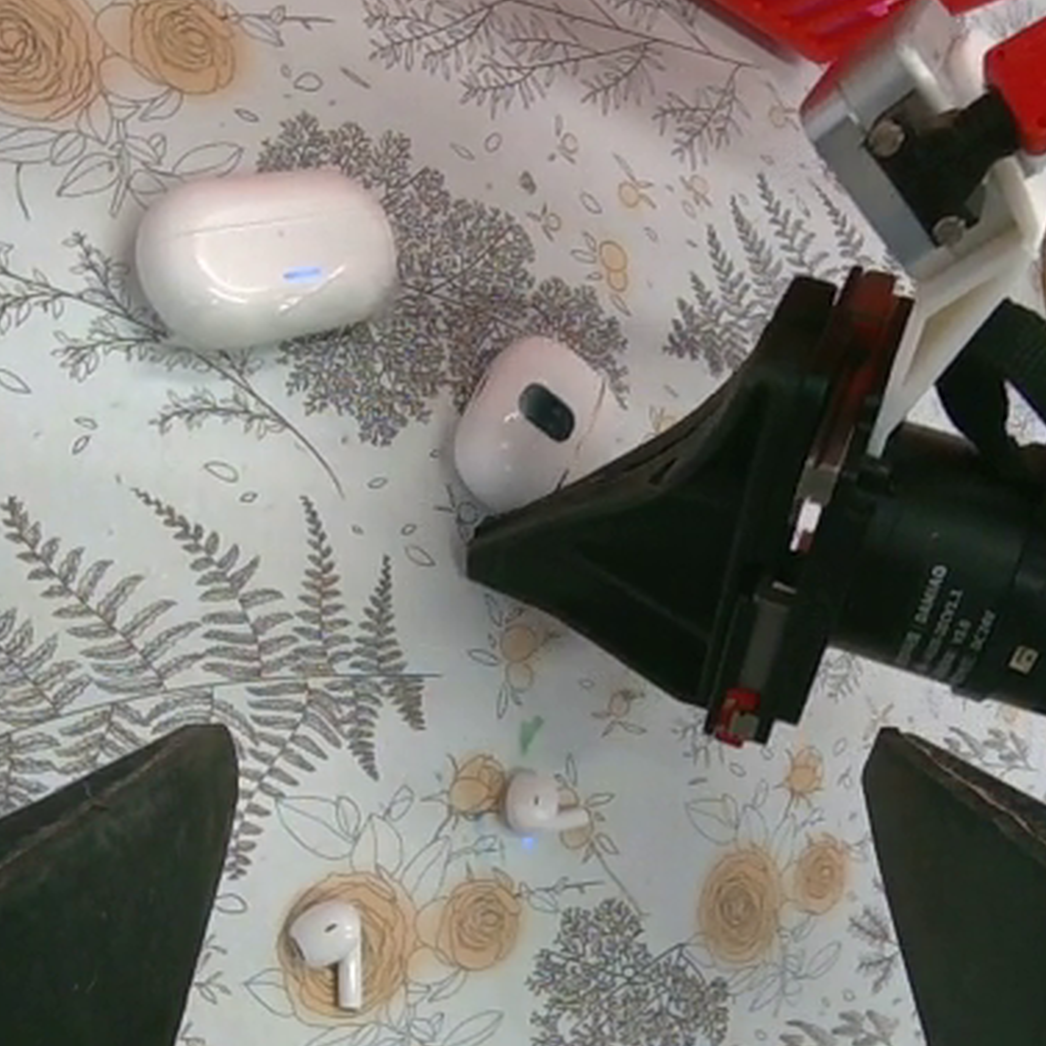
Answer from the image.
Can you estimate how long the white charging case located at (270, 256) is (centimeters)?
6.5 centimeters
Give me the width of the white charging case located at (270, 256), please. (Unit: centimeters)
3.9 centimeters
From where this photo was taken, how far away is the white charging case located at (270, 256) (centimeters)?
26.0 centimeters
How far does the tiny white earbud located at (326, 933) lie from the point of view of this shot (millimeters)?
275 millimeters
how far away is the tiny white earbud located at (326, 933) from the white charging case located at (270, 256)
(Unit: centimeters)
16.7 centimeters
